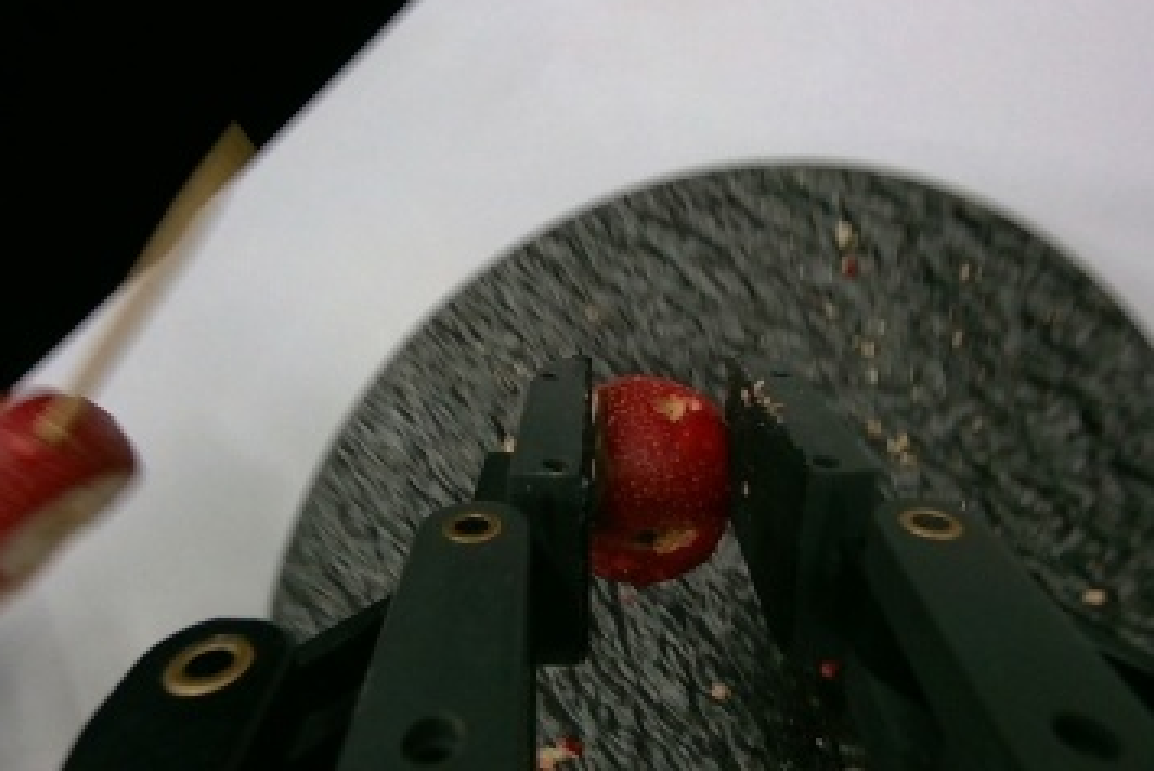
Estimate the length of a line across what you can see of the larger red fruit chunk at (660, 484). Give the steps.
Actual size ≈ 2.9 cm
Opposite edges: (658, 581), (663, 379)
Apparent size = √((663 − 658)² + (581 − 379)²) = 202 px
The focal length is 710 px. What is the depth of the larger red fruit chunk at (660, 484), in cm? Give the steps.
Distance = focal length × actual size ÷ apparent size = 710 × 2.9 ÷ 202 = 10.2 cm
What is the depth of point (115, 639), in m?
0.25
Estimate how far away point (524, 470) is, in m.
0.08
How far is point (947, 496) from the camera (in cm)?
13.6
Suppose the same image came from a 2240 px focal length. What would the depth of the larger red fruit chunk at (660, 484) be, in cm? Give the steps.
Distance = focal length × actual size ÷ apparent size = 2240 × 2.9 ÷ 202 = 32.2 cm
